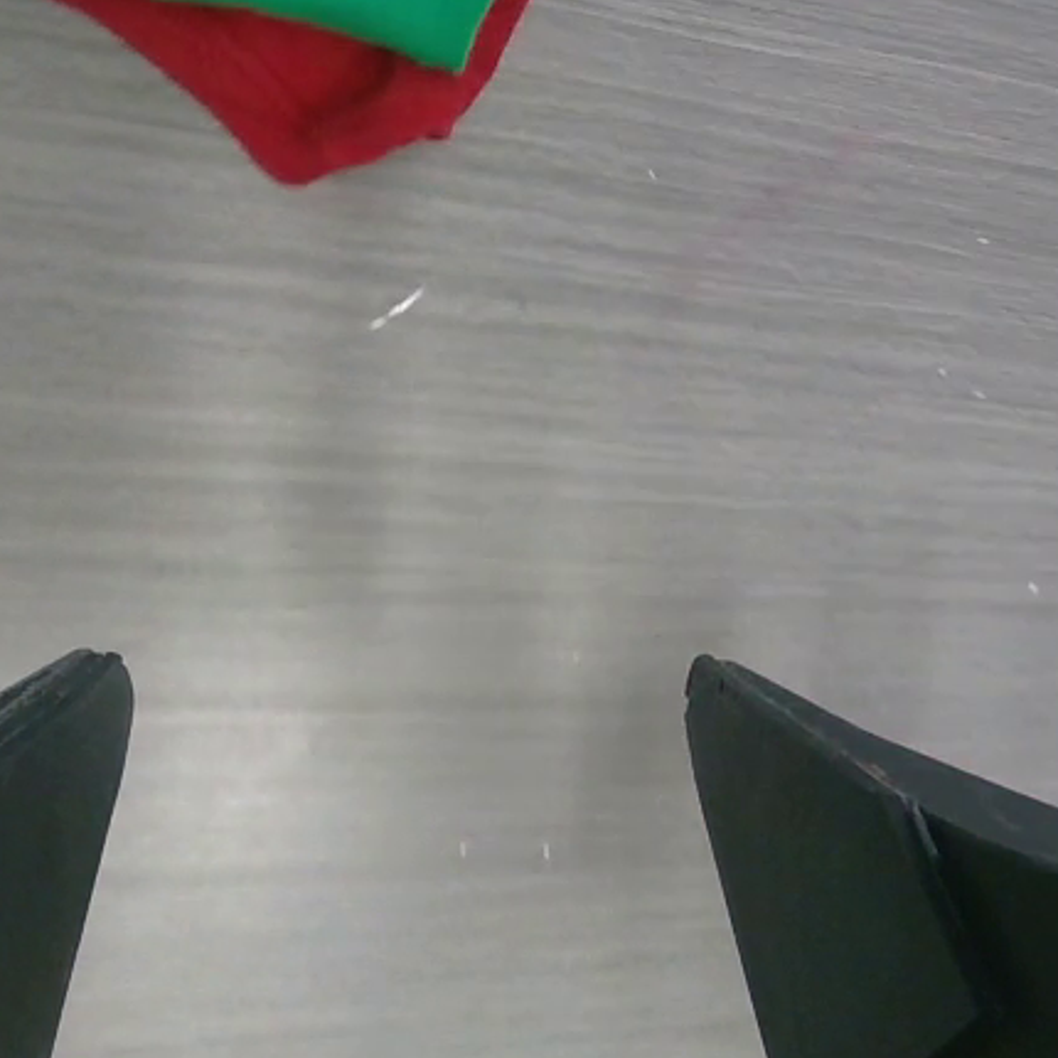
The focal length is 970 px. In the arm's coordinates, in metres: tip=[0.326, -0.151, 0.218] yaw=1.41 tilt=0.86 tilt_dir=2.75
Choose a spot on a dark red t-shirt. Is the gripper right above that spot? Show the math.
Dark red t-shirt: pixel (340, 104)
Spot straight below the gripper: (264, 591)
Error right in the picture ≈ 0.022 m
Error up in the picture ≈ 0.162 m
Picture right, in the arm's axes = (cos(yaw), sin(yaw)) = (cos(1.41), sin(1.41)) = (0.160, 0.987)
Picture up, in the arm's axes = (-sin(yaw), cos(yaw)) = (-0.987, 0.160)
Move = error right × picture right + error up × picture up = 0.022 × (0.160, 0.987) + 0.162 × (-0.987, 0.160) = (-0.156, 0.048) m
Goal = tip + move = (0.326, -0.151) + (-0.156, 0.048) = (0.170, -0.103) m
Length of the move = √((-0.156)² + 0.048²) = 0.163 m
Lined up (within 0.02 m)? 0.163 ≥ 0.02, so no
